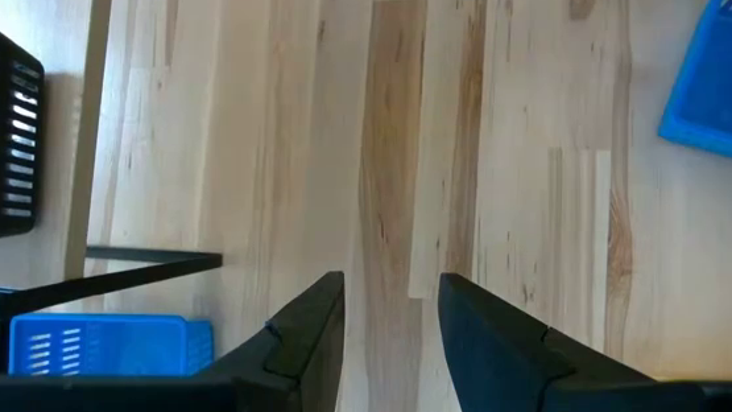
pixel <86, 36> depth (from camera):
9 in
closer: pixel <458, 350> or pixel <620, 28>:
pixel <458, 350>
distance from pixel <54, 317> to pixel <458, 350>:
16 in
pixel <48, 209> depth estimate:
8 in
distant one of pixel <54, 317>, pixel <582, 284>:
pixel <54, 317>
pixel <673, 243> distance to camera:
11 in
